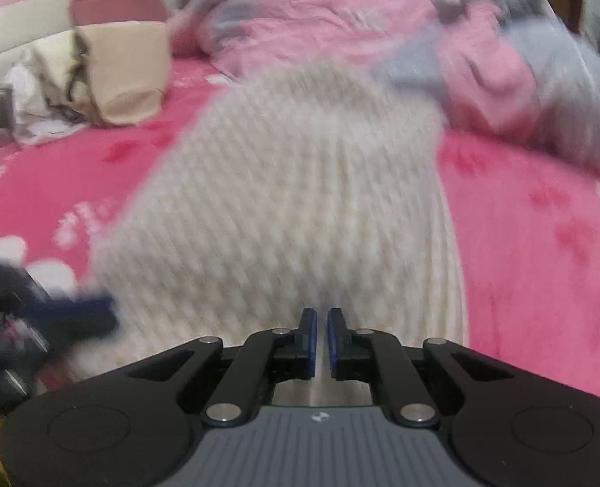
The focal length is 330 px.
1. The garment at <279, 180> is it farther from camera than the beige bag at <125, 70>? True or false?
False
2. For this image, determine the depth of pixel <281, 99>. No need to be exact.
9 inches
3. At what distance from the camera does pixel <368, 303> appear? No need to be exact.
6 inches
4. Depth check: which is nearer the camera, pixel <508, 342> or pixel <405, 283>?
Pixel <405, 283>
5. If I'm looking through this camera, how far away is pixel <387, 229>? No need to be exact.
6 inches
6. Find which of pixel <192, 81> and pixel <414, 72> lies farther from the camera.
Pixel <192, 81>
